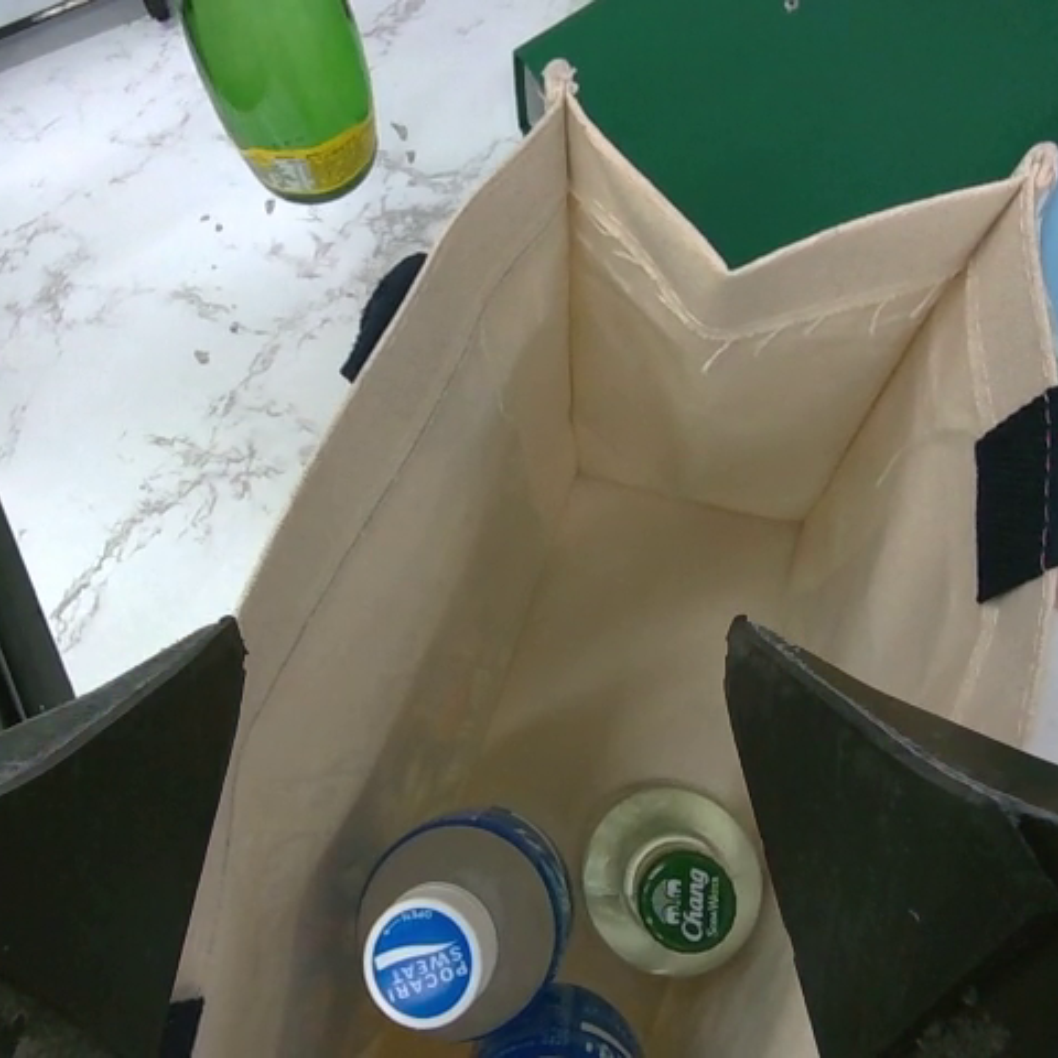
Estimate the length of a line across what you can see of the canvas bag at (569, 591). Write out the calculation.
Actual size: about 16.1 cm
Opposite edges: (272, 542), (1040, 670)
Apparent size = sqrt((1040 - 272)^2 + (670 - 542)^2) = 779 px
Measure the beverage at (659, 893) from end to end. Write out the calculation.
Actual size: about 6.0 cm
Opposite edges: (608, 945), (733, 820)
Apparent size = sqrt((733 - 608)^2 + (945 - 820)^2) = 177 px
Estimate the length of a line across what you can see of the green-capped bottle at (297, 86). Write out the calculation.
Actual size: about 6.5 cm
Opposite edges: (220, 112), (364, 64)
Apparent size = sqrt((364 - 220)^2 + (112 - 64)^2) = 152 px
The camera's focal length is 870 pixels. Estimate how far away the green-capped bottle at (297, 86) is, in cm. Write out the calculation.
Distance from the camera = focal length * actual size / apparent size = 870 * 6.5 / 152 = 37.2 cm
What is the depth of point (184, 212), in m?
0.526
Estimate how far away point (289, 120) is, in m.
0.362
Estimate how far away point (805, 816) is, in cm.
11.2
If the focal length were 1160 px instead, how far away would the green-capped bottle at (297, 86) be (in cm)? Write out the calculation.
Distance from the camera = focal length * actual size / apparent size = 1160 * 6.5 / 152 = 49.6 cm
